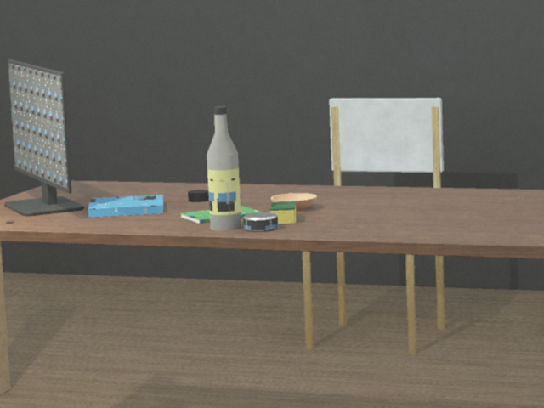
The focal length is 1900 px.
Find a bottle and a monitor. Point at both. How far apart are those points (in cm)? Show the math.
Bottle: at (223, 178), depth: about 461.8 cm
Monitor: at (41, 137), depth: about 503.5 cm
Gap across the image: about 50.9 cm
Depth gap = 503.5 - 461.8 = 41.7 cm
Distance = sqrt(gap across the image^2 + depth gap^2) = sqrt(50.9^2 + 41.7^2) = 65.8 cm
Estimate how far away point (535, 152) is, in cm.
743.5
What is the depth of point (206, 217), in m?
4.79
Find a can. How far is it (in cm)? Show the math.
Pixel: (260, 222)
Edge pixels: (243, 222), (277, 222)
Size in pixels = 277 - 243 = 34 px
Real size: about 8.3 cm
Distance = focal length * real size / size in pixels = 1900 * 8.3 / 34 = 463.8 cm
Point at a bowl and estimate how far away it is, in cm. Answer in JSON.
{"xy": [297, 197], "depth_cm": 495.7}
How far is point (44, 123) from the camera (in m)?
4.99
